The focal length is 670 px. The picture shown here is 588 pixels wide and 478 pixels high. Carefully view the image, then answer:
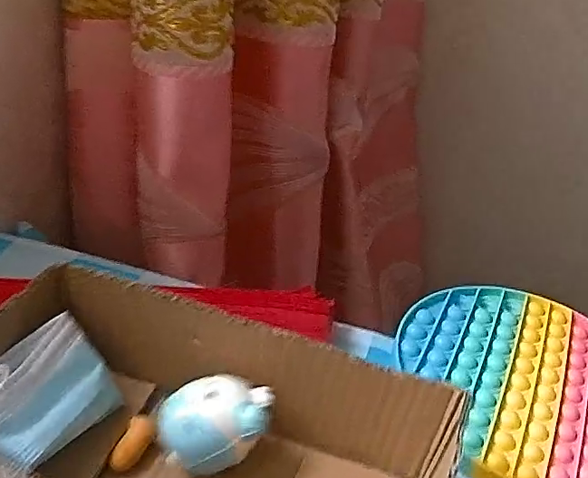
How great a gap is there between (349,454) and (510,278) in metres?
0.86

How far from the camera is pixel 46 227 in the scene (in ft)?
2.08

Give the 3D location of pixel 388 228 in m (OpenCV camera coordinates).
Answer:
(0.140, -0.018, 0.998)

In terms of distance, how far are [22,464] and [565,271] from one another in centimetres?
101.3

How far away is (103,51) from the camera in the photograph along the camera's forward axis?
56.0 cm

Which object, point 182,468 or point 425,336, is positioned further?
point 425,336

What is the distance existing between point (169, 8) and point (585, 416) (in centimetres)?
38.1

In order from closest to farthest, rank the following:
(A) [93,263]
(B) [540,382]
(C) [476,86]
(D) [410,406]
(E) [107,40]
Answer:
(D) [410,406]
(B) [540,382]
(A) [93,263]
(E) [107,40]
(C) [476,86]

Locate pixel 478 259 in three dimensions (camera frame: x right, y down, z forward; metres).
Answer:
(0.318, 0.029, 1.128)

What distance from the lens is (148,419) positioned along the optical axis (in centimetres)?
33.5

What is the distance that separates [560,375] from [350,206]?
373mm

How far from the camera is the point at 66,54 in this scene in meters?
0.58

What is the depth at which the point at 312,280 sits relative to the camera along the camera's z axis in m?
0.70

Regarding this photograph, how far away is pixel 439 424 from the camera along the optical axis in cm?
31.5

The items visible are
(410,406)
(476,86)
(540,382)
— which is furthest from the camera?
(476,86)

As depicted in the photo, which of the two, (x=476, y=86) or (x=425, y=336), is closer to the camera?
(x=425, y=336)

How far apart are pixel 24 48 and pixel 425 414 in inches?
17.34

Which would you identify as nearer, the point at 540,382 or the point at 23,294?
the point at 23,294

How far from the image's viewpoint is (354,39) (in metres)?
0.69

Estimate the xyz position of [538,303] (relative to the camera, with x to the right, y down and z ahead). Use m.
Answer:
(0.189, 0.044, 0.494)

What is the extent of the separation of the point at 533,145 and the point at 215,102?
0.69 meters

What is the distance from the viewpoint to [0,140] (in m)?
0.53

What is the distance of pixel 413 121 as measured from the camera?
1031mm
